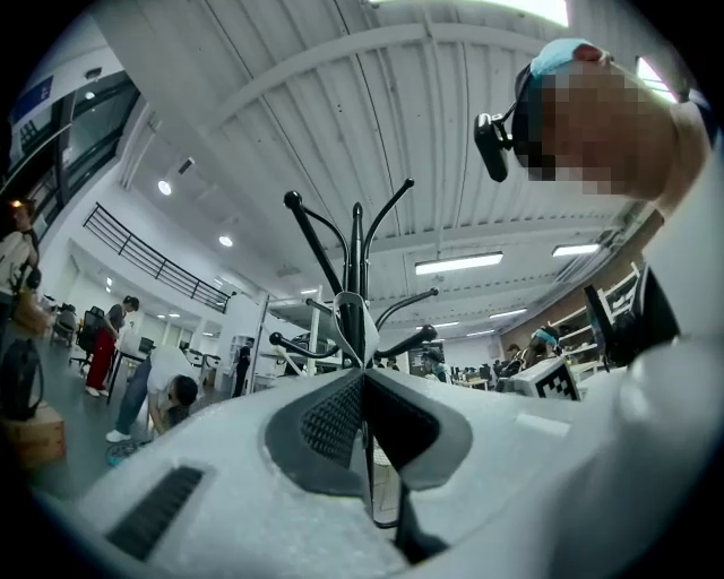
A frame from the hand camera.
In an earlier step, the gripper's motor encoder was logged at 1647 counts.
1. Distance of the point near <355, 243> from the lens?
0.37 m
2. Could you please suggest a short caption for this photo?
Gripper and coat rack in a busy workspace
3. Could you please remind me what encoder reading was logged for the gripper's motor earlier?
The gripper's motor encoder was logged at 1647 counts.
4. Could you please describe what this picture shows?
A fisheye view from a gripper shows a black coat rack with curved arms in a large white room, with a person wearing head-mounted gear close by on the right and other people standing or bending over on the left.
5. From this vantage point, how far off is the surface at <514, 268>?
2.72 m
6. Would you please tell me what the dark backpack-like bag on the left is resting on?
The dark bag is on top of a brown wooden-looking box.
